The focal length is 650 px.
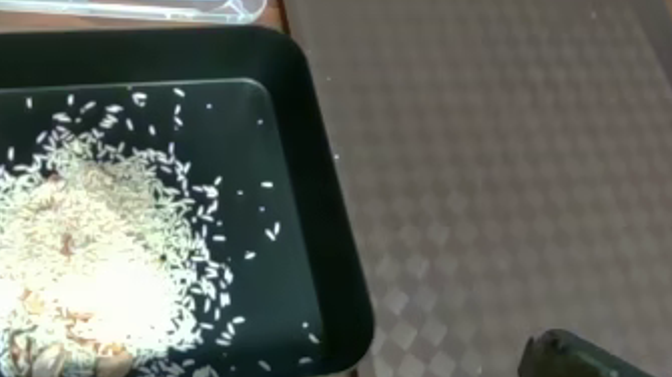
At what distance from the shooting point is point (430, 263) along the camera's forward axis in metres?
0.38

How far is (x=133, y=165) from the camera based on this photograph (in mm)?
335

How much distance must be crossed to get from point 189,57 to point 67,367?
17.4cm

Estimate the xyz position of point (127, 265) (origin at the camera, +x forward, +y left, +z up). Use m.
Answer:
(0.306, 0.101, -0.037)

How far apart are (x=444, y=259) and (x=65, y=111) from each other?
22.4 centimetres

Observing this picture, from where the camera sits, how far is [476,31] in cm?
46.0

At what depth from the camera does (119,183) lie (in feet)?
1.07

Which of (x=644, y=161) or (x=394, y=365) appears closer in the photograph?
(x=394, y=365)

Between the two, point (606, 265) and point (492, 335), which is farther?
point (606, 265)

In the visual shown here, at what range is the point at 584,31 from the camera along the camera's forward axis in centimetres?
49.6

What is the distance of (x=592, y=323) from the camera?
1.303 ft

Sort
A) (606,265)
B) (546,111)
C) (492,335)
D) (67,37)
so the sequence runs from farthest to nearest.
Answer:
(546,111)
(606,265)
(492,335)
(67,37)

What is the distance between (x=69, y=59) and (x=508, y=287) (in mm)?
272

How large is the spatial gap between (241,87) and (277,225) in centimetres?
8.7

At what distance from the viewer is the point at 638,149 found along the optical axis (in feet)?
1.52

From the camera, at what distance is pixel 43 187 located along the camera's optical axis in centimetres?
30.8

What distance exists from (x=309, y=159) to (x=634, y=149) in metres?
0.24

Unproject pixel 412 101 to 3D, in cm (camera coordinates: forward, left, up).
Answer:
(41.7, -4.5, 5.5)

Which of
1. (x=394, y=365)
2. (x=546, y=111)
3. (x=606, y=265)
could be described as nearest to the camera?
(x=394, y=365)

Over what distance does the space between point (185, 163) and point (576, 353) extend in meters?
0.28

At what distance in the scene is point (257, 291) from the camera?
0.33 meters

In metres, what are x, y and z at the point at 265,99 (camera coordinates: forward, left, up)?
(0.382, 0.043, 0.053)

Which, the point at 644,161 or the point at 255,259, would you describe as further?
the point at 644,161
